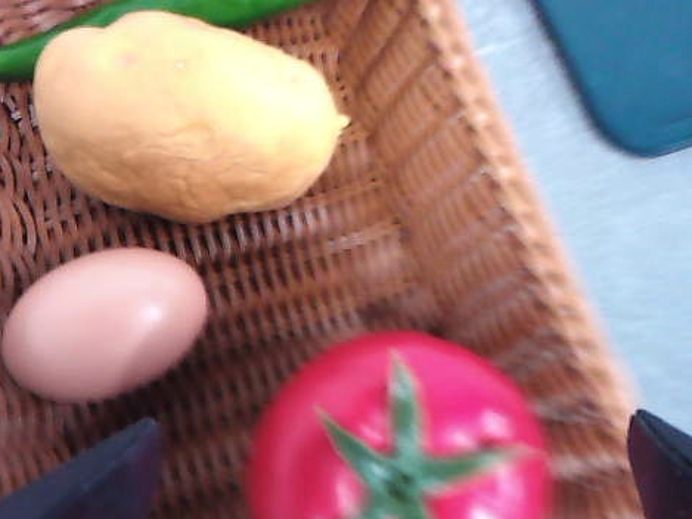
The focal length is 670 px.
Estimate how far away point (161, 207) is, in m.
0.22
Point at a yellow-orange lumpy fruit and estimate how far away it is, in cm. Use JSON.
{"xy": [185, 114], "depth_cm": 20.1}
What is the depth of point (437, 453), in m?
0.17
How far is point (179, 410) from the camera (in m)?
0.23
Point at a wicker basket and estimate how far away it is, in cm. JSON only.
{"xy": [474, 199], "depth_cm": 22.2}
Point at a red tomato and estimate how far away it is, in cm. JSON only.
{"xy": [400, 481], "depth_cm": 16.4}
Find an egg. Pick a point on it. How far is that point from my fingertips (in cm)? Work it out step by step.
Where the fingertips would meet: at (402, 432), depth ≈ 12.3 cm
Egg: at (105, 323), depth ≈ 20.0 cm
Forward = object depth - fingertip depth = 20.0 - 12.3 = 7.7 cm
Right of the fingertips ≈ -8.8 cm
Down from the fingertips ≈ -1.4 cm
Total distance = √(forward² + right² + down²) = √(7.7² + (-8.8)² + (-1.4)²) = 11.8 cm
